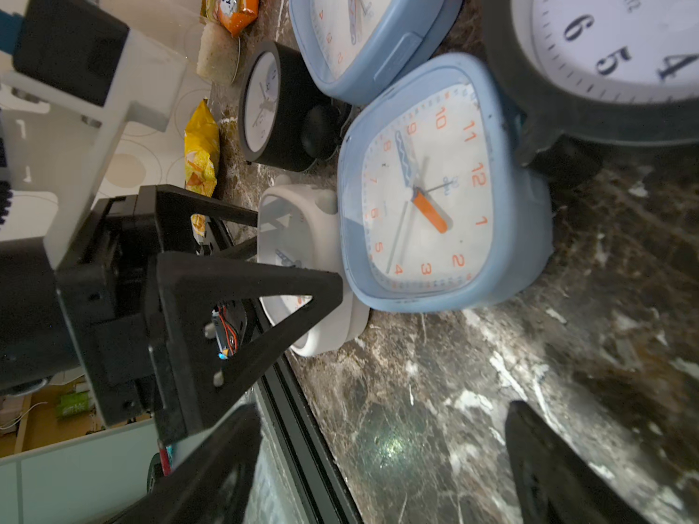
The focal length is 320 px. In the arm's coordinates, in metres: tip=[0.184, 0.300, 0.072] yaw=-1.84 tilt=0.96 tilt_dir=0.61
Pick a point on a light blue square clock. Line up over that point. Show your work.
Light blue square clock: pixel (429, 190)
Where the gripper would land: (491, 374)
Gap right in the image ~ -0.010 m
Gap up in the image ~ 0.073 m
Image right, in the arm's axes = (cos(yaw), sin(yaw)) = (cos(-1.84), sin(-1.84)) = (-0.266, -0.964)
Image up, in the arm's axes = (-sin(yaw), cos(yaw)) = (0.964, -0.266)
Move = gap right * image right + gap up * image up = -0.010 * (-0.266, -0.964) + 0.073 * (0.964, -0.266) = (0.073, -0.010) m
New position = tip + move = (0.184, 0.300) + (0.073, -0.010) = (0.257, 0.290) m
Distance to move = sqrt(0.073**2 + (-0.010)**2) = 0.074 m
Already lined up (within 0.02 m)? 0.074 >= 0.02, so no
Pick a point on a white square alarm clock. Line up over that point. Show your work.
White square alarm clock: pixel (302, 233)
Where the gripper would land: (491, 374)
Gap right in the image ~ -0.087 m
Gap up in the image ~ 0.061 m
Image right, in the arm's axes = (cos(yaw), sin(yaw)) = (cos(-1.84), sin(-1.84)) = (-0.266, -0.964)
Image up, in the arm's axes = (-sin(yaw), cos(yaw)) = (0.964, -0.266)
Move = gap right * image right + gap up * image up = -0.087 * (-0.266, -0.964) + 0.061 * (0.964, -0.266) = (0.082, 0.068) m
New position = tip + move = (0.184, 0.300) + (0.082, 0.068) = (0.266, 0.368) m
Distance to move = sqrt(0.082**2 + 0.068**2) = 0.107 m
Already lined up (within 0.02 m)? 0.107 >= 0.02, so no
